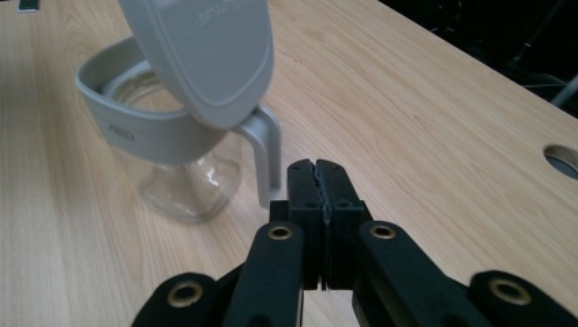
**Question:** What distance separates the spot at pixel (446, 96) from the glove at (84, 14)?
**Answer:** not in this picture

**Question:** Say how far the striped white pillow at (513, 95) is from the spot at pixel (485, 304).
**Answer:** not found

